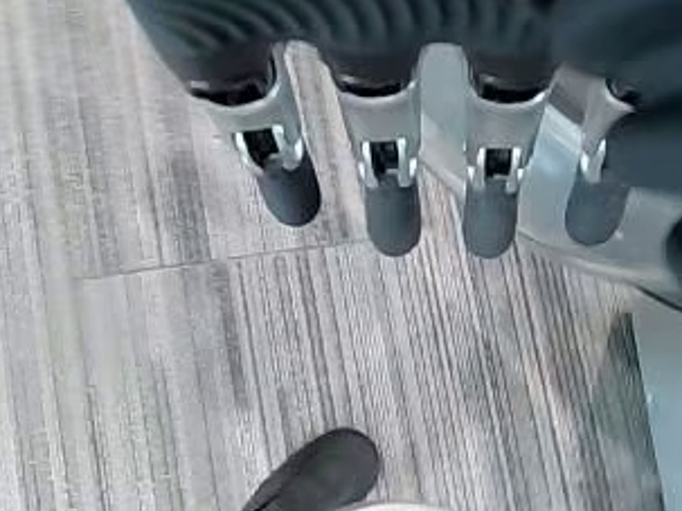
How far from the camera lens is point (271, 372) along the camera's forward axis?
1.858 ft

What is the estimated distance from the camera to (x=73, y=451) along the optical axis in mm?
553

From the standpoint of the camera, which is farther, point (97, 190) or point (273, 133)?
point (97, 190)

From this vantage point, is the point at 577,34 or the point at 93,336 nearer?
the point at 577,34

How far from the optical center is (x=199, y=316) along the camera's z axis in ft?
1.89

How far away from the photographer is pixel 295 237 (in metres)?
0.59

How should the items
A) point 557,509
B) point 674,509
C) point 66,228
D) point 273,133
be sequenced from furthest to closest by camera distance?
point 66,228 > point 557,509 > point 674,509 > point 273,133

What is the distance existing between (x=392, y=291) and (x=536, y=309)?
0.12m

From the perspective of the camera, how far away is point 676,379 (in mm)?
476

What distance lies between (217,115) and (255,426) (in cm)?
44.7

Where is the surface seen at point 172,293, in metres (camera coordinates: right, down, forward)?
(-0.128, 0.032, 0.580)

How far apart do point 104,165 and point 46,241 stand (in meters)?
0.07

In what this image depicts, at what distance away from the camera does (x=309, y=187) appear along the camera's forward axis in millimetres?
183

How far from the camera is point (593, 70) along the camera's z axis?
0.267ft

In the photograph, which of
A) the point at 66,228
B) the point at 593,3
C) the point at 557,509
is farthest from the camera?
the point at 66,228

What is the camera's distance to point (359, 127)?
152 millimetres

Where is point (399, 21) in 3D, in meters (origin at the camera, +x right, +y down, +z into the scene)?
(0.008, -0.029, 0.091)

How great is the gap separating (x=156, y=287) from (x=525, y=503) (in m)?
0.34

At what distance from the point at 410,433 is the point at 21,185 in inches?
14.01

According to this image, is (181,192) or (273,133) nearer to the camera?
(273,133)

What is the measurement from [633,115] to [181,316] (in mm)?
525

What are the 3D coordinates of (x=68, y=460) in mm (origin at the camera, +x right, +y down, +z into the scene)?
(-197, 153, 551)

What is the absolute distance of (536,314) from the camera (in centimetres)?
57.4
